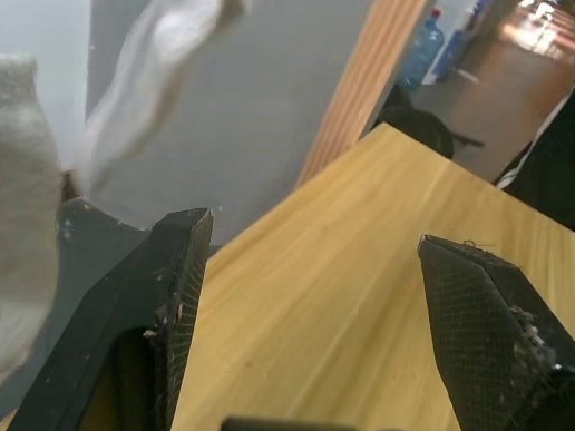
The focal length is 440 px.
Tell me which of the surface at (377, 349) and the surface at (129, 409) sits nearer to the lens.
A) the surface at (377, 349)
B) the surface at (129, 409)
B)

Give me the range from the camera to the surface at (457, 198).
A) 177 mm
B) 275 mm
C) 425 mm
C)

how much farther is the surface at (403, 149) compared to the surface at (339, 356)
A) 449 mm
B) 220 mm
B)

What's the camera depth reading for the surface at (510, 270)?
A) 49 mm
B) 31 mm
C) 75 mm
C)

